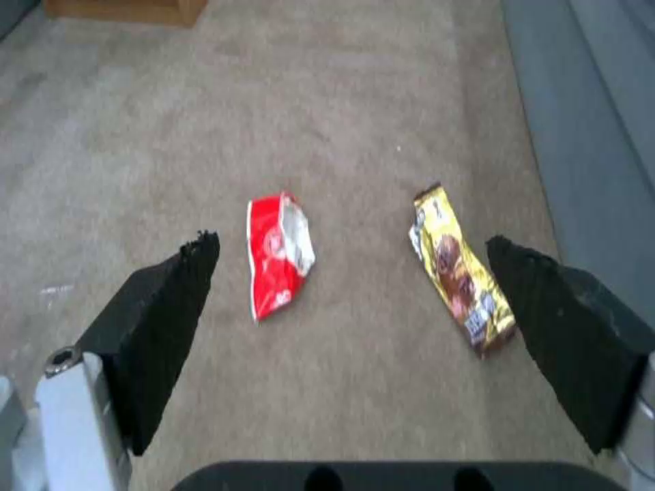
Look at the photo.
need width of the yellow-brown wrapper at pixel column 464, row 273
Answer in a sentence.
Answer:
From the image, the width of the yellow-brown wrapper at pixel column 464, row 273 is estimated at 73 millimeters.
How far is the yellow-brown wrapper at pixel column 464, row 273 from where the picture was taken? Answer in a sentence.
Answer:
The distance between the camera and the yellow-brown wrapper at pixel column 464, row 273 comes out to 487 millimeters.
